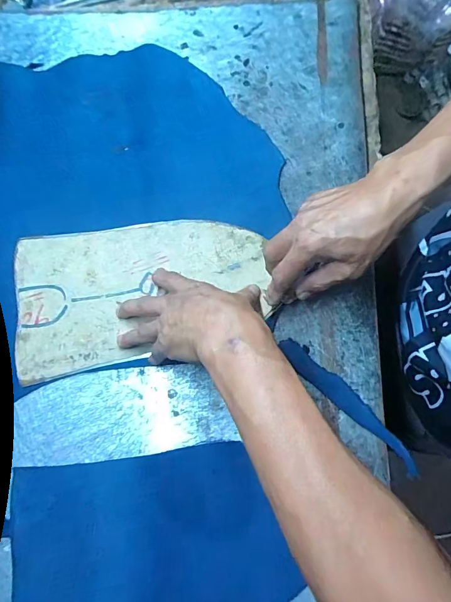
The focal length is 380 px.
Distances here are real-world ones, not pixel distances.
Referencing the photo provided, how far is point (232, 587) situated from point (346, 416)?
18.6cm

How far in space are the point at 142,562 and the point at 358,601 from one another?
9.42 inches

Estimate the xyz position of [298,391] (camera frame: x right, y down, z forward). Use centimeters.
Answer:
(4.7, 5.8, 24.7)

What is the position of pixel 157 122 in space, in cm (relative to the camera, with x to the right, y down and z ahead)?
(-8.6, -22.6, 48.5)

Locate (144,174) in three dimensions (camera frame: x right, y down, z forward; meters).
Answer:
(-0.098, -0.154, 0.465)

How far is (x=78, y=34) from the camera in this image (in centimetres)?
54.0

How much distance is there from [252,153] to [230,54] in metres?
0.157

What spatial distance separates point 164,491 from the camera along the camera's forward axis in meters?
0.367

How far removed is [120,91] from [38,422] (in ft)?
1.357

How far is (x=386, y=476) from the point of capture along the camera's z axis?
14.22 inches

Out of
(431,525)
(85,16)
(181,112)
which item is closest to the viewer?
(181,112)

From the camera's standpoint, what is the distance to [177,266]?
43.4cm

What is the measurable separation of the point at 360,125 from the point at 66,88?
383 mm

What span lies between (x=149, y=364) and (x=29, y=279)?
0.169 m

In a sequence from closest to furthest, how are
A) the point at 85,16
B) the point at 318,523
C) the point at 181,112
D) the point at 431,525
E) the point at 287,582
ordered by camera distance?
the point at 318,523
the point at 287,582
the point at 181,112
the point at 85,16
the point at 431,525

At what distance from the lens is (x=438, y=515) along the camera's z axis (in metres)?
1.200

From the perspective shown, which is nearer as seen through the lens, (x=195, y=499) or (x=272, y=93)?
(x=195, y=499)

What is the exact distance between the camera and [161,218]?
1.470 feet

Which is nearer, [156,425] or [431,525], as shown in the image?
[156,425]

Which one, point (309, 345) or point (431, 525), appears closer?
point (309, 345)

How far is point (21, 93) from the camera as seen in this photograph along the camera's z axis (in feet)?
1.669

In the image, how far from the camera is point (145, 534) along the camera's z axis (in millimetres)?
356

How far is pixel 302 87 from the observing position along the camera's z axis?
0.491m
